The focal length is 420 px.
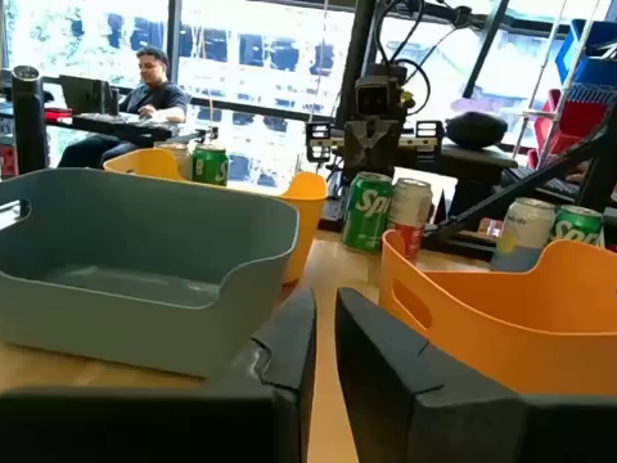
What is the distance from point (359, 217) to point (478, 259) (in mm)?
247

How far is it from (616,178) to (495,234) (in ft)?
0.650

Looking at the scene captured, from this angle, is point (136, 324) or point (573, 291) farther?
point (573, 291)

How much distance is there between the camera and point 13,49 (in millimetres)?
3157

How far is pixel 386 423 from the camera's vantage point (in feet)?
0.220

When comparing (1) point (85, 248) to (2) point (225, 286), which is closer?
(2) point (225, 286)

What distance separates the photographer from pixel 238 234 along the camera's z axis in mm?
455

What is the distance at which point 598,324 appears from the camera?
45.0cm

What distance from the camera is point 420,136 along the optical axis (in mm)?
589

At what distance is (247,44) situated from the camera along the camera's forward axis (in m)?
3.116

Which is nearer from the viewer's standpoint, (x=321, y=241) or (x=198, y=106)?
(x=321, y=241)

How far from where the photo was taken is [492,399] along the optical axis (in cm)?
4.1

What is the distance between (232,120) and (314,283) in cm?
293.9

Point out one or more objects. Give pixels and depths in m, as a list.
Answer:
- orange plastic bin (541,315): 0.486 m
- grey-blue plastic bin (138,263): 0.467 m

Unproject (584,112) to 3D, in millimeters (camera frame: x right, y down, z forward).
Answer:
(1318, -571, 2100)

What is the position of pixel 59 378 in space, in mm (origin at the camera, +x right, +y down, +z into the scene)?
(-192, 114, 303)

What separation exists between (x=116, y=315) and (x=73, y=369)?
6.7cm

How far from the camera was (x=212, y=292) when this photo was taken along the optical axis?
46.5 cm
